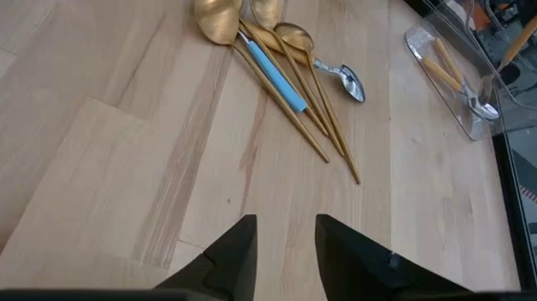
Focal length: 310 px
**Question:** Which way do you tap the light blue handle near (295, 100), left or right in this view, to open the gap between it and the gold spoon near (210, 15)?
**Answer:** right

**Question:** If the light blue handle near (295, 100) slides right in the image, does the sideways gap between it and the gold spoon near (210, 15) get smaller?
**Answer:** no

